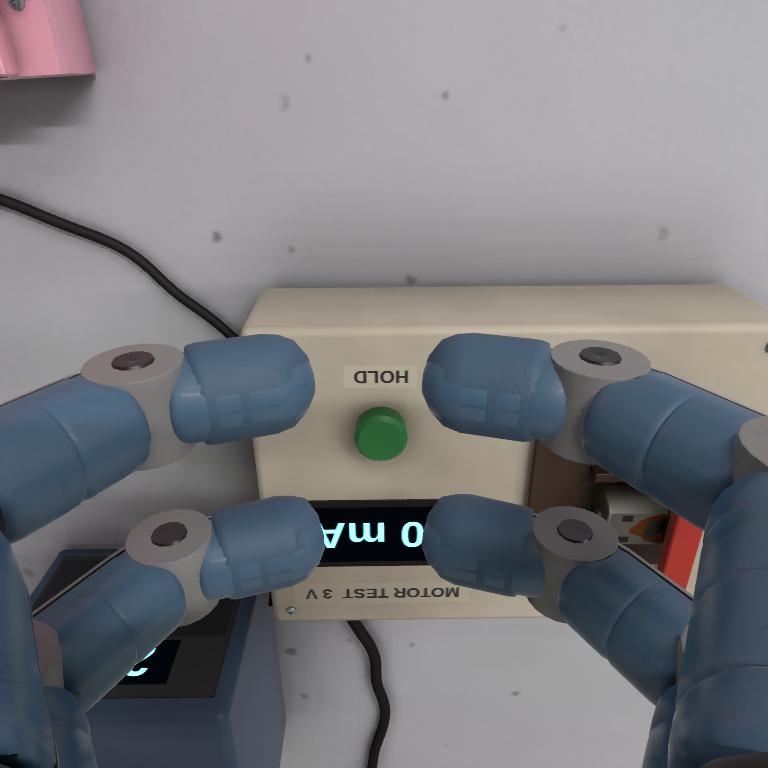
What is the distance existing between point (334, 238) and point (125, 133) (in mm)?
80

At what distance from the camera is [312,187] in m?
0.22

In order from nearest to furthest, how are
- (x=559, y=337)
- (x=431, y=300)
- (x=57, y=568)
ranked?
(x=559, y=337) < (x=431, y=300) < (x=57, y=568)

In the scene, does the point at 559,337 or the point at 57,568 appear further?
the point at 57,568

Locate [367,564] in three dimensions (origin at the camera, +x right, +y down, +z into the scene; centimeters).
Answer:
(-0.6, 7.0, 23.8)

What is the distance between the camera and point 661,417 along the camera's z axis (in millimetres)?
87

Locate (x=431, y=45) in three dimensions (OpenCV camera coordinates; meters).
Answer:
(0.016, -0.111, 0.202)

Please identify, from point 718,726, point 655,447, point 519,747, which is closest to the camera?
point 718,726

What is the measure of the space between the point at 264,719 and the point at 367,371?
0.614 ft

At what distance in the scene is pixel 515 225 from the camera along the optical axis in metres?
0.23

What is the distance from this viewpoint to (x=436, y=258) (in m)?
0.23

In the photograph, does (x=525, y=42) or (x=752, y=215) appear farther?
(x=752, y=215)

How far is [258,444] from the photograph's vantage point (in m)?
0.21

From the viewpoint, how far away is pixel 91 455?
87 millimetres

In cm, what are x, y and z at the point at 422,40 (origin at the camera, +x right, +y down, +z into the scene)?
(1.3, -11.3, 20.1)

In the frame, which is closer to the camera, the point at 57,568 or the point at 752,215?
the point at 752,215

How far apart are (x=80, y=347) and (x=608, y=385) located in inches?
8.71

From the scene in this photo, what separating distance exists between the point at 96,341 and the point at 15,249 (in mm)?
44

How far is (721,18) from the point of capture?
199mm

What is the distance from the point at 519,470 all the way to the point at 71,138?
196 mm

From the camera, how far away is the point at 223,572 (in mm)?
116

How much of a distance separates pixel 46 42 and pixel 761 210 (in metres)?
0.24

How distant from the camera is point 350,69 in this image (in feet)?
0.67
